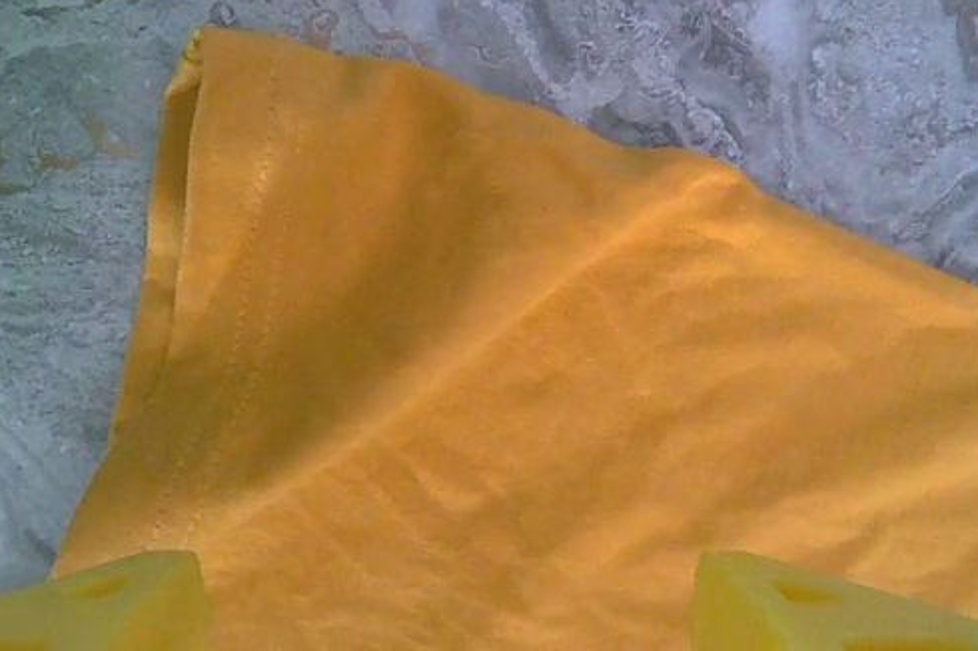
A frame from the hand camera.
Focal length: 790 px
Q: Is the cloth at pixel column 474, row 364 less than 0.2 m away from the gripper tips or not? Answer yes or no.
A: yes
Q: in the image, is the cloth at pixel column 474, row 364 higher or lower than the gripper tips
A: higher
